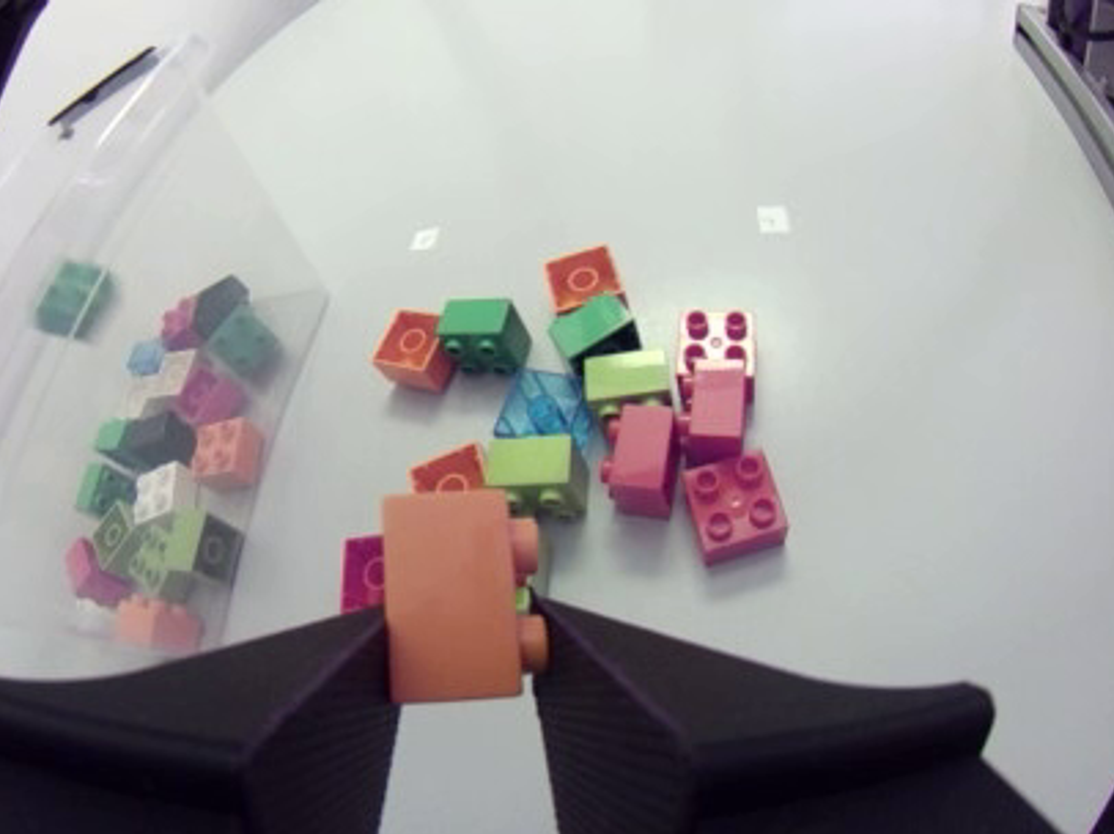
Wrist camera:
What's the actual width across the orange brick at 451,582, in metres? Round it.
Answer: 0.02 m, roughly.
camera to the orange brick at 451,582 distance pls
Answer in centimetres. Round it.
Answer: It's 9 cm away.
